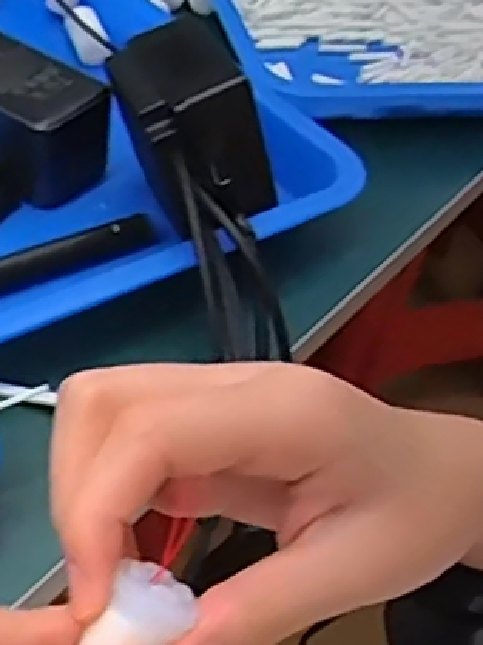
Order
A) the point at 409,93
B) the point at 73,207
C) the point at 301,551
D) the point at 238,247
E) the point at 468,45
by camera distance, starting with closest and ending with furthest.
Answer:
the point at 301,551
the point at 238,247
the point at 73,207
the point at 409,93
the point at 468,45

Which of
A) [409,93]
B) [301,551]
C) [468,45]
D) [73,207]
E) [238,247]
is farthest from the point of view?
[468,45]

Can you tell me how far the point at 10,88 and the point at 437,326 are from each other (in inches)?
40.18

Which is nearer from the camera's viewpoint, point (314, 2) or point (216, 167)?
point (216, 167)

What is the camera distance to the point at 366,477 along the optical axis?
223 mm

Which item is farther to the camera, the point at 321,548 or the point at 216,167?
the point at 216,167

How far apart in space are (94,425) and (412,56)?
47.9 centimetres

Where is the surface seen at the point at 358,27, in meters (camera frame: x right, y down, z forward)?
(0.076, -0.197, 0.644)

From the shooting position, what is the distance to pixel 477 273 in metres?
1.534

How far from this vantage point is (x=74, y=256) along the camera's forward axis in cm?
42.2

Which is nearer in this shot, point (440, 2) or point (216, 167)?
point (216, 167)

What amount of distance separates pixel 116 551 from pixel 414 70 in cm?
48.6

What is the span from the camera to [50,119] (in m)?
0.433

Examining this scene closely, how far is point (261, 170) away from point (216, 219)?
0.043m

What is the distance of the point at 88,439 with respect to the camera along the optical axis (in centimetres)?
20.4

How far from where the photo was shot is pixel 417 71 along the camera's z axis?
0.608 m

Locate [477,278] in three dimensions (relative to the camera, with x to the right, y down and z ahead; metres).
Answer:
(0.376, -0.069, 1.555)

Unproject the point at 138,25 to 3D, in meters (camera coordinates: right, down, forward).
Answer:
(-0.063, -0.179, 0.563)

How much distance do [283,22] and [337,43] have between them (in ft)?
0.125

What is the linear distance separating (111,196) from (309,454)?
0.948ft

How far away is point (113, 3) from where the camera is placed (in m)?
0.577

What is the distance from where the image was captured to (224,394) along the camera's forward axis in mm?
205

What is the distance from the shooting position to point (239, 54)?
0.545m
